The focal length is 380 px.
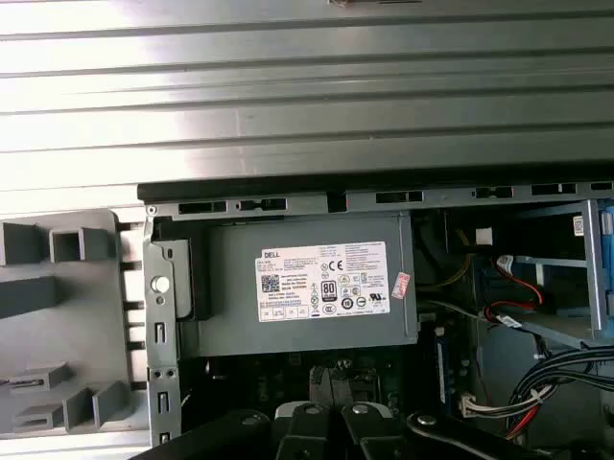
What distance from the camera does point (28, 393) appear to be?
36.3 cm

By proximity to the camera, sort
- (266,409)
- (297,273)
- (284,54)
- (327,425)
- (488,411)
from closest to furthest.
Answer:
1. (327,425)
2. (297,273)
3. (488,411)
4. (266,409)
5. (284,54)

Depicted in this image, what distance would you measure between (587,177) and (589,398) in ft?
0.91

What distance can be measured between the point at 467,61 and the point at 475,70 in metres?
0.01

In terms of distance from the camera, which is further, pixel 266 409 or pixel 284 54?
pixel 284 54

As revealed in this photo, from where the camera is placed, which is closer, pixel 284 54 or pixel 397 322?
pixel 397 322

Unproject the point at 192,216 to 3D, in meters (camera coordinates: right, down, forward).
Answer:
(-0.064, -0.011, 0.213)

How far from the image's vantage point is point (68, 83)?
0.38 m

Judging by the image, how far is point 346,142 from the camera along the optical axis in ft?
1.25

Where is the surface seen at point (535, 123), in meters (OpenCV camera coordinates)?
(0.235, -0.115, 0.385)

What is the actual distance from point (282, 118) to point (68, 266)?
0.842ft

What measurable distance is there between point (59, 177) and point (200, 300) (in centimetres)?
26.6

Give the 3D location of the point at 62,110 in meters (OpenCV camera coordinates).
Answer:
(-0.245, -0.126, 0.379)

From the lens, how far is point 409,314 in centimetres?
22.5

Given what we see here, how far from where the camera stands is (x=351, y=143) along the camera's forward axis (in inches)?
15.03

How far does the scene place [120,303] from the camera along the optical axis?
36.9cm

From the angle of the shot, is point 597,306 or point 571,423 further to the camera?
point 571,423

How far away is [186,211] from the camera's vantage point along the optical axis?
0.21m

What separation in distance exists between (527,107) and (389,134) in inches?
5.71

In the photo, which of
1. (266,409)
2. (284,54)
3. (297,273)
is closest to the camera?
(297,273)

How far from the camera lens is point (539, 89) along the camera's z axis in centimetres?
38.6

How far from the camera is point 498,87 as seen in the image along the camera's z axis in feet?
1.27

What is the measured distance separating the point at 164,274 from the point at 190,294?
0.71 inches
